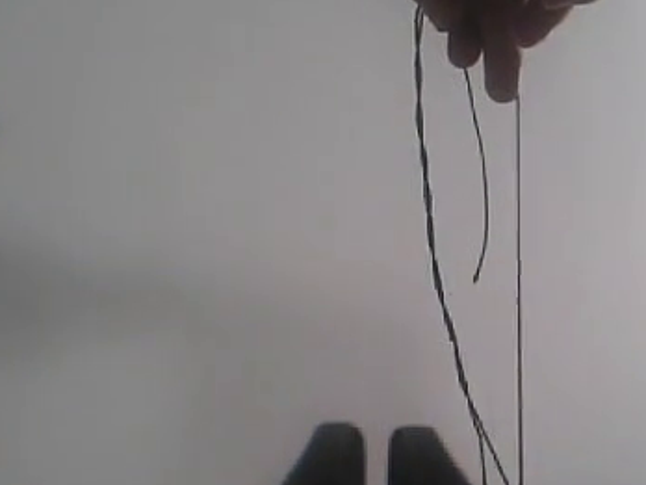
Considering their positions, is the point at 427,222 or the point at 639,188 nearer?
the point at 427,222

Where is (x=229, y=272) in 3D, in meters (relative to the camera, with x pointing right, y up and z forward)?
(-0.087, -0.028, 0.863)

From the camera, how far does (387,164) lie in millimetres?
1004

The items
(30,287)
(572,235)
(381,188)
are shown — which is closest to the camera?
(30,287)

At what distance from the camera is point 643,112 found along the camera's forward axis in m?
1.32

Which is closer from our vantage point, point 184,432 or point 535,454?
point 184,432

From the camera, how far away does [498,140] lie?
3.684ft

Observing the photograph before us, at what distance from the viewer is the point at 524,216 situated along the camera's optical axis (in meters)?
1.13

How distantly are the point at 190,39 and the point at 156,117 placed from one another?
89 mm

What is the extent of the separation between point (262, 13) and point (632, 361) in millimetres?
683

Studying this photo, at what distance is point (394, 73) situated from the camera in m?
1.03

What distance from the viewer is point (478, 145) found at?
1.10 metres

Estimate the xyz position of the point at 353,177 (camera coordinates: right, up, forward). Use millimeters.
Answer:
(33, 69, 972)

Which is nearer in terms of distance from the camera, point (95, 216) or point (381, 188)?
point (95, 216)

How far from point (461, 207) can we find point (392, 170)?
0.11 m

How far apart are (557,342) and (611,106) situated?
0.37 m

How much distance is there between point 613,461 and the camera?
3.815 feet

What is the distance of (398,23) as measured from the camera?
1.05 metres

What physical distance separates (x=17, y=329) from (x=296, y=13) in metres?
0.43

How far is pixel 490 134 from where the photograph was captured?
111.5 cm

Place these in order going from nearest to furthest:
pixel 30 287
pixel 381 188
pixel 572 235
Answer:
pixel 30 287
pixel 381 188
pixel 572 235

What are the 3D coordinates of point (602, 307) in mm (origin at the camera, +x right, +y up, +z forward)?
(374, -87, 1198)

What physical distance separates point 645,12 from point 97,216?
944mm
